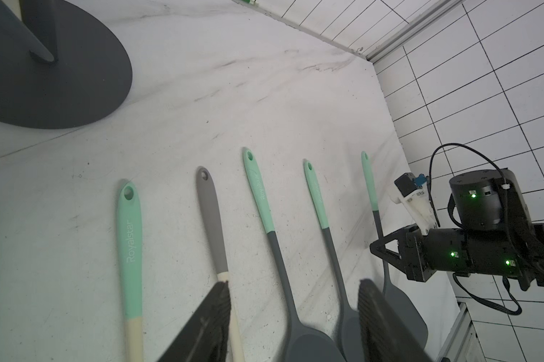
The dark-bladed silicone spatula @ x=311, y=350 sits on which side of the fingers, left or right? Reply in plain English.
With respect to the fingers, the dark-bladed silicone spatula @ x=311, y=350 is located on the right.
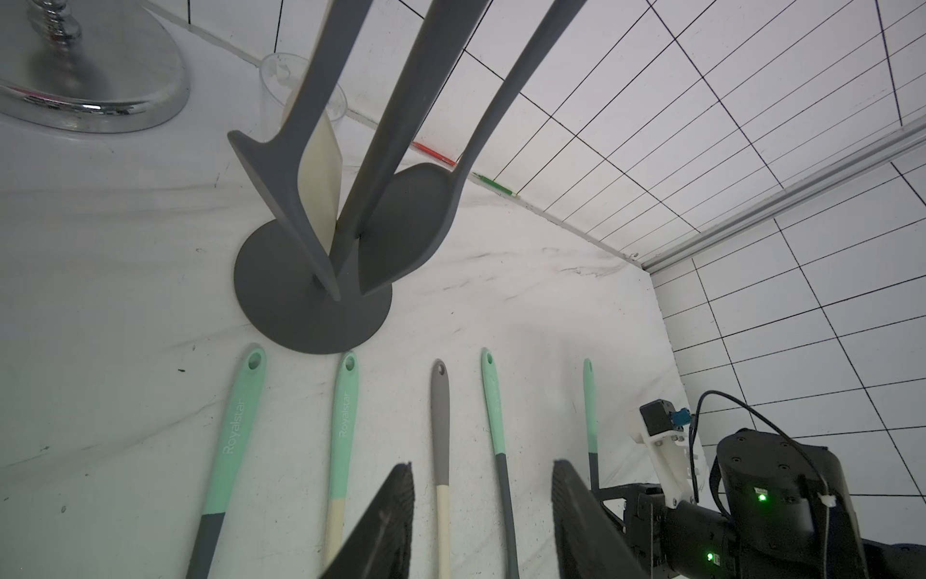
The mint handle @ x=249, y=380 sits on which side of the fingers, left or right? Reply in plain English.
With respect to the fingers, the mint handle @ x=249, y=380 is located on the left.
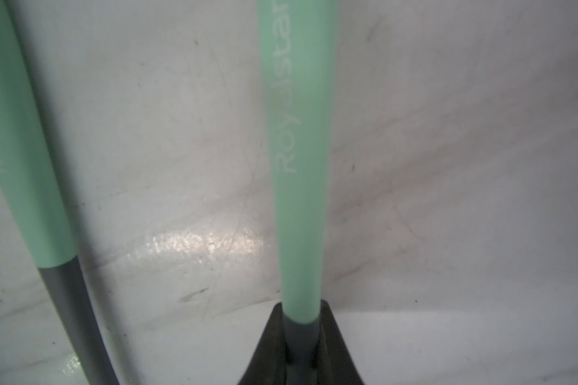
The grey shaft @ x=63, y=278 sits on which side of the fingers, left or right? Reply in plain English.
With respect to the fingers, the grey shaft @ x=63, y=278 is located on the left.
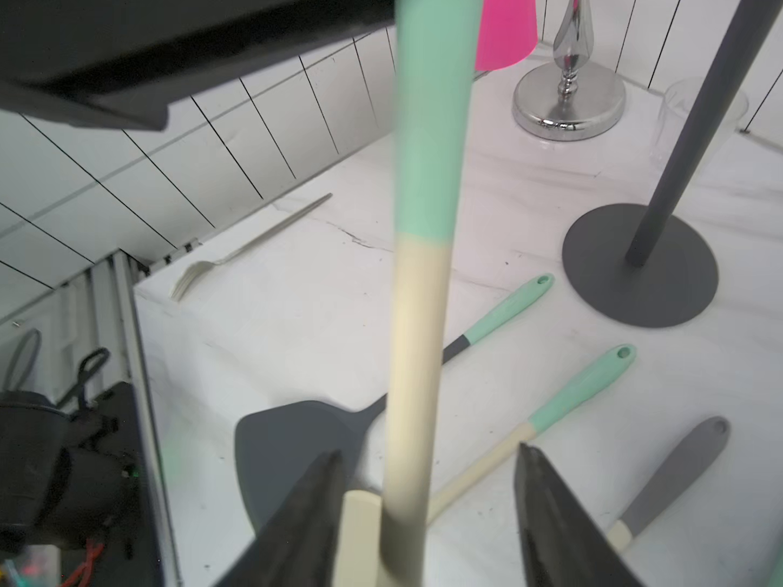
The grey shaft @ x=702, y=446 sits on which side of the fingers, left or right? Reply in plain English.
With respect to the fingers, the grey shaft @ x=702, y=446 is located on the right.
